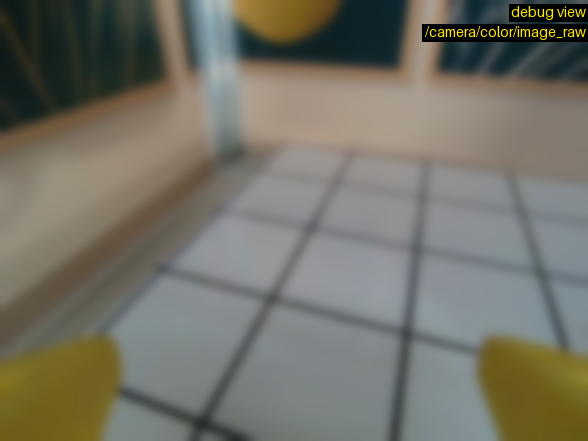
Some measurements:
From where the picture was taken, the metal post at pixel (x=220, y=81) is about 49.5 cm away.
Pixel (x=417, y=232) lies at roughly 34.7 cm from the camera.
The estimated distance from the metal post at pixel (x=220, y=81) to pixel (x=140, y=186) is 18.5 cm.
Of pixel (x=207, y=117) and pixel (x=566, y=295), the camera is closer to pixel (x=566, y=295).
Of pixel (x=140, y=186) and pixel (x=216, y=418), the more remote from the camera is pixel (x=140, y=186).
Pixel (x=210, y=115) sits 51.4 cm from the camera.
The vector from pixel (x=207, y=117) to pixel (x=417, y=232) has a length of 33.2 cm.
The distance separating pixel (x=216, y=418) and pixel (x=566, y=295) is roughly 26.9 cm.
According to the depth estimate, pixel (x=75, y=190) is 33.6 cm from the camera.
